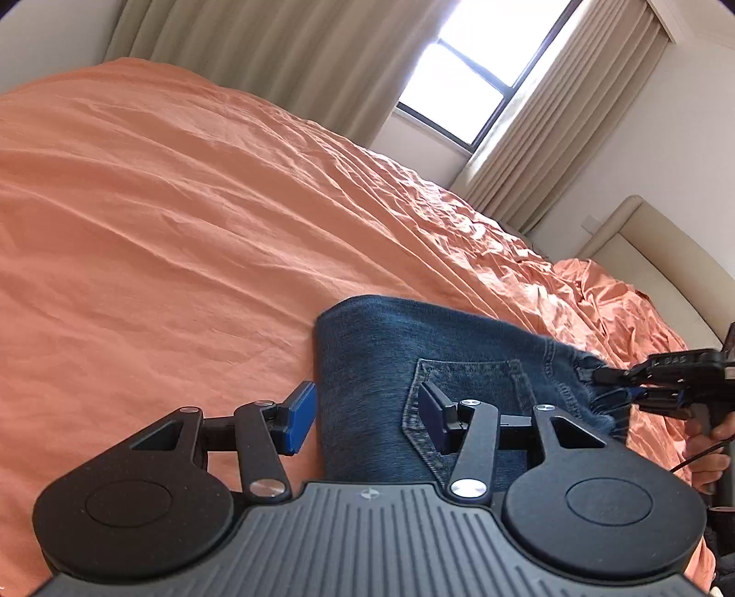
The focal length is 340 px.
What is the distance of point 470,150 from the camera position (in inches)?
68.93

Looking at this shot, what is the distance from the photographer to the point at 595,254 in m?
1.52

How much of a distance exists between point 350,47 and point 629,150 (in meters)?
1.68

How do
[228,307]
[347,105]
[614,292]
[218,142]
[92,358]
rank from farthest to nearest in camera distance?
1. [347,105]
2. [614,292]
3. [218,142]
4. [228,307]
5. [92,358]

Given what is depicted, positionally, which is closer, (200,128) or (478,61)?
(200,128)

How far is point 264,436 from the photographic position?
8.2 centimetres

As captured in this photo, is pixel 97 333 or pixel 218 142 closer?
pixel 97 333

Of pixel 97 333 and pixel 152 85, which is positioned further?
pixel 152 85

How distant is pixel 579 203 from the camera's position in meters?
1.78

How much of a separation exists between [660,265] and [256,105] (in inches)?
68.70

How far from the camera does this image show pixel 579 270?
4.099 feet

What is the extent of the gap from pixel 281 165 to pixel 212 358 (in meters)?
0.40

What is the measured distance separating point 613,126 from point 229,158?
7.500 ft

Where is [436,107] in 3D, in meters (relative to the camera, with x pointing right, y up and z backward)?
(0.367, 1.111, -1.643)

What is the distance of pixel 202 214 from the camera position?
0.31m

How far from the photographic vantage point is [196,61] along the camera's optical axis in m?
1.07

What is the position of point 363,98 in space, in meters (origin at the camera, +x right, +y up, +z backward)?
(-0.031, 0.956, -1.351)

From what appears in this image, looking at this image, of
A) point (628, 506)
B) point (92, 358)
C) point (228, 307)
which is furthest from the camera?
point (228, 307)

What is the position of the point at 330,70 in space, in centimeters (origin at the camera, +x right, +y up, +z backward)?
(-17.6, 104.7, -123.8)

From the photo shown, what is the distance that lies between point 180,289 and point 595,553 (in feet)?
0.91

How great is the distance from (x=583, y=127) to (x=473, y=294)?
6.147 feet

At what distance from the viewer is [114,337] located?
0.17m

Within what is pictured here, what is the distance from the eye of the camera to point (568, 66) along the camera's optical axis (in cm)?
128.3
